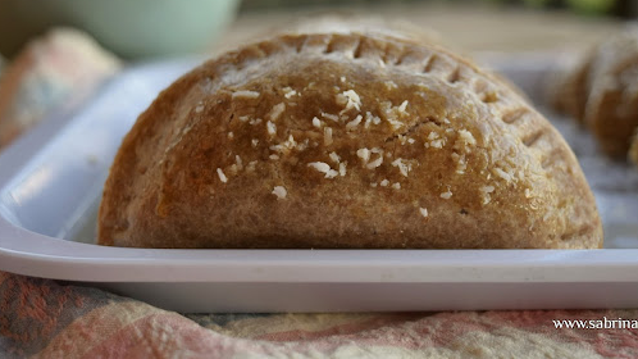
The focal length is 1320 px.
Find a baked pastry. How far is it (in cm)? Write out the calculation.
Pixel: (345, 155)
Edge pixels: (118, 151), (579, 167)
Size in pixels = √((579 - 118)² + (167 - 151)²) = 461 px
Physical size ≈ 11.0 cm
Distance = focal length · physical size / size in pixels = 1320 · 11.0 / 461 = 31.5 cm
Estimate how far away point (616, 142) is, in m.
0.40
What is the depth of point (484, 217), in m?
0.31
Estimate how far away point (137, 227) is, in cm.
31.7
